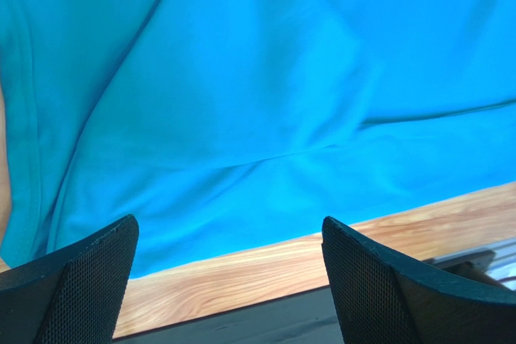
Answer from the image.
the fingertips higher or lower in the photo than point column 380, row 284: higher
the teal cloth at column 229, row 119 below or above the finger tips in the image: above
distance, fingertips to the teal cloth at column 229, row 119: 7.9 centimeters
